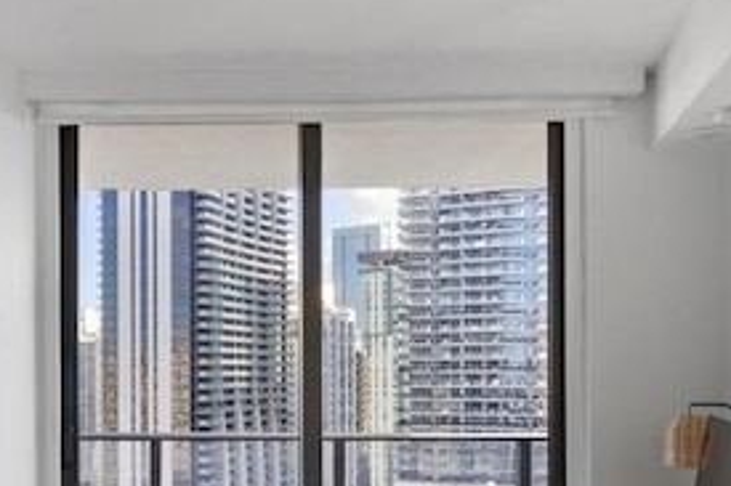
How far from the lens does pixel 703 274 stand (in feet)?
12.9

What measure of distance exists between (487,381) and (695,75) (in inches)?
59.6

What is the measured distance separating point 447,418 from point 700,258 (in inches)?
47.2

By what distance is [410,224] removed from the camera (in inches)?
162

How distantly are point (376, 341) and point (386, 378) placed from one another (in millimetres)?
182

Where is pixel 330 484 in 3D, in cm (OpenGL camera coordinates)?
(-16, -113, -409)

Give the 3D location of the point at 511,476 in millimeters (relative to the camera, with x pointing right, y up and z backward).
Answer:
(645, -1066, -4136)

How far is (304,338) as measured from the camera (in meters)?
3.87

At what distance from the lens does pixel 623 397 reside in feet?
12.7

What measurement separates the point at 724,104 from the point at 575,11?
576 millimetres

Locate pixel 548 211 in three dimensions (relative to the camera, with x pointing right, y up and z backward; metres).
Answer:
(0.75, 0.12, -4.10)

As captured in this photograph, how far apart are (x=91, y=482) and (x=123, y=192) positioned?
1333mm

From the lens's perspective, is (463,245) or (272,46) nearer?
(272,46)

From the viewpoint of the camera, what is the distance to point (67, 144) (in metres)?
3.83

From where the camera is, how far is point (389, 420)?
4.14m

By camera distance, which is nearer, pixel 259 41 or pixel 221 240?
pixel 259 41

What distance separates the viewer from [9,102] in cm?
348

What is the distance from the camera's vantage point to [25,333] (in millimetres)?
3537

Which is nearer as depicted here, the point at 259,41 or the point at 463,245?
the point at 259,41

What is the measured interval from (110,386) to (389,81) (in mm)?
1788

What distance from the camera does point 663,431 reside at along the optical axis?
12.6 ft
